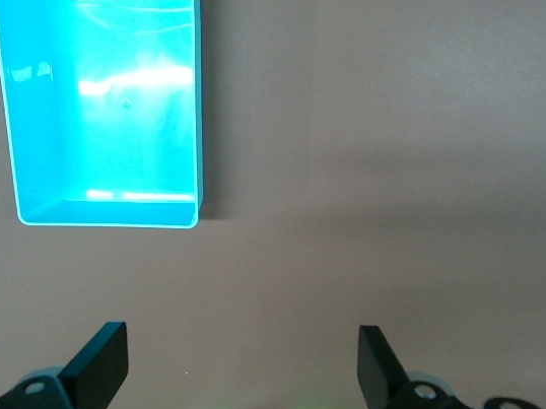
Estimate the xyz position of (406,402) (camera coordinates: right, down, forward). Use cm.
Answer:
(3.5, 5.2, 10.4)

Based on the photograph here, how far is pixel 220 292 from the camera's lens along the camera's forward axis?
2.135 ft

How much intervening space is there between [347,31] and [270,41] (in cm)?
11.1

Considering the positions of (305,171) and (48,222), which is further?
(305,171)

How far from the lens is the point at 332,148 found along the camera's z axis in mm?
598

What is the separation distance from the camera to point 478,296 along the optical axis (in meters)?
0.659

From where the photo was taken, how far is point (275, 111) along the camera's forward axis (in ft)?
1.916

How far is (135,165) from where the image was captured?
0.601 meters

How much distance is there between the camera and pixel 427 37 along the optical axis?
1.846ft

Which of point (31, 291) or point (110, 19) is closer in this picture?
point (110, 19)

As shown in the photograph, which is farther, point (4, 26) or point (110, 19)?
point (110, 19)

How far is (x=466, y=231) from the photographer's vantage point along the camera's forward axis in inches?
24.88

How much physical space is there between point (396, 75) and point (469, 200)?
0.748ft

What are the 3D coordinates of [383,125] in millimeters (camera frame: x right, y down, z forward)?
(165, -119, 591)

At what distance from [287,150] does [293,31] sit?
0.170 m

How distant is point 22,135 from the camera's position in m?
0.516

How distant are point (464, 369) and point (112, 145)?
27.58 inches

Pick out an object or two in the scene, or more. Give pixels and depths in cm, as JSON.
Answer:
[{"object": "teal bin", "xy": [97, 94], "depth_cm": 57.6}]
